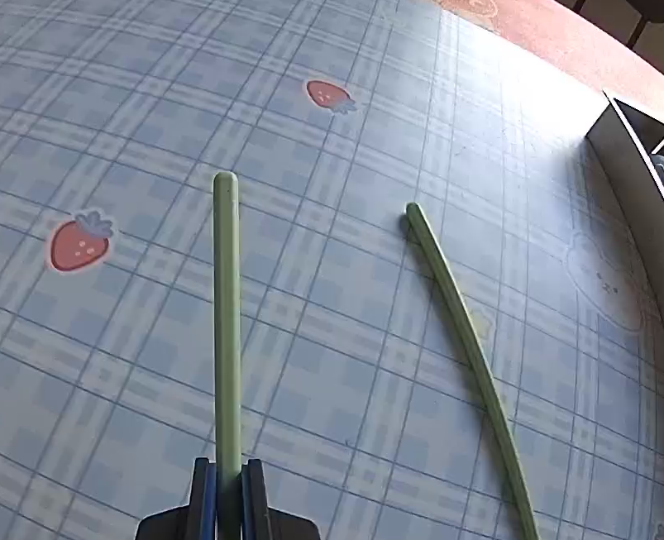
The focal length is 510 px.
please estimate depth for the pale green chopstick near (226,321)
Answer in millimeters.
134 millimeters

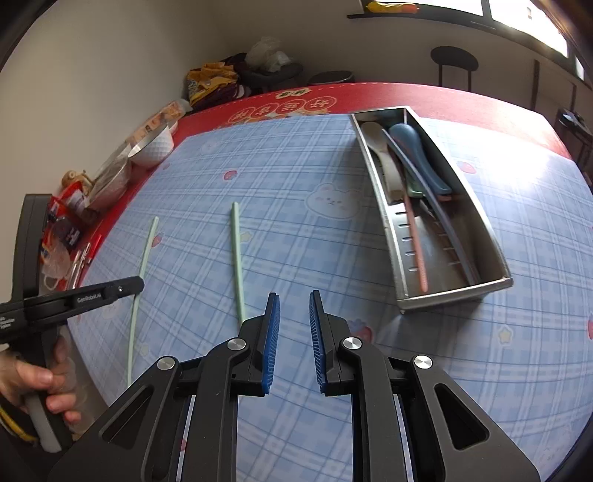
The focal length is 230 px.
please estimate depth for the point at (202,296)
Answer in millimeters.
232 millimeters

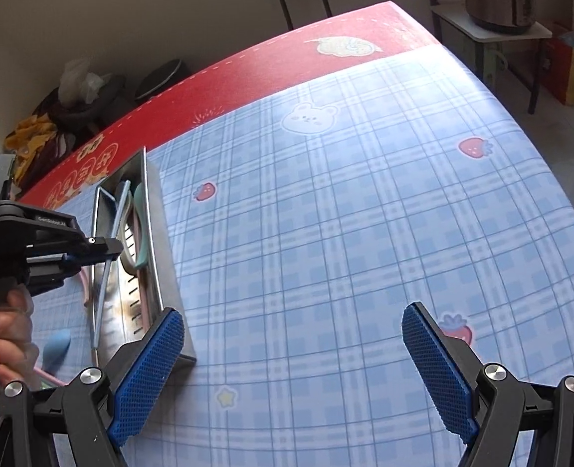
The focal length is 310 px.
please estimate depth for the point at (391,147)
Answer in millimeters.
253 millimeters

